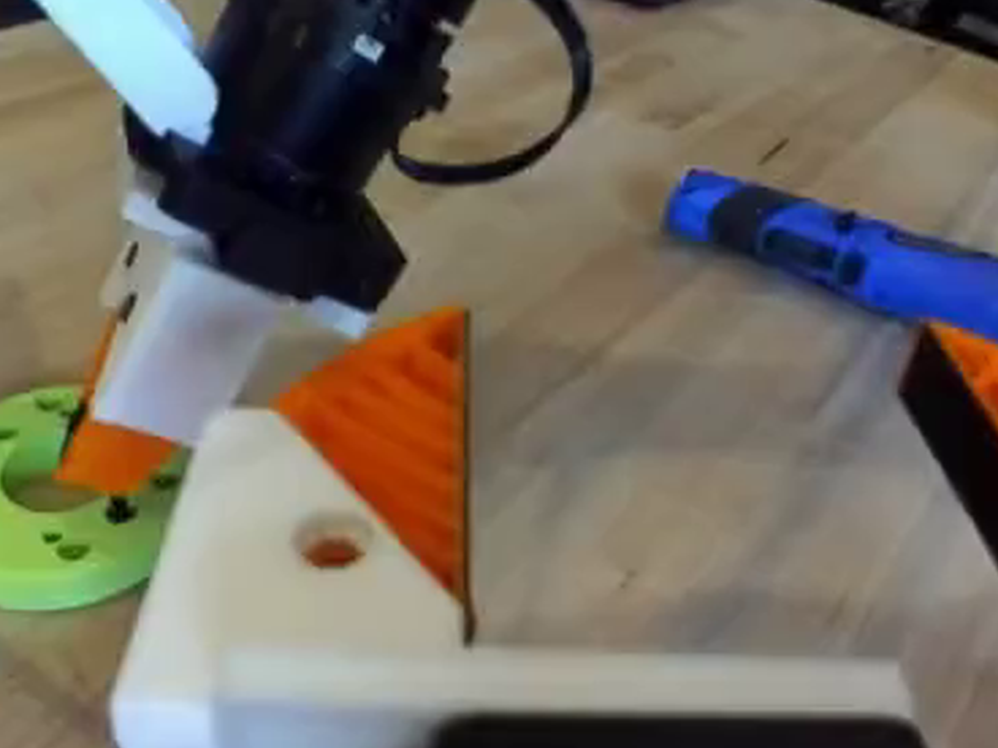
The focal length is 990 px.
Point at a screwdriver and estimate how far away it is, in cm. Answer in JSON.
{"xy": [901, 272], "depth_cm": 49.8}
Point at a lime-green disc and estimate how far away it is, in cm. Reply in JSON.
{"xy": [25, 556], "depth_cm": 31.6}
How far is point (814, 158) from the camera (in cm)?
66.6
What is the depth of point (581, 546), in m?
0.374
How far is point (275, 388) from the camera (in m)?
0.418
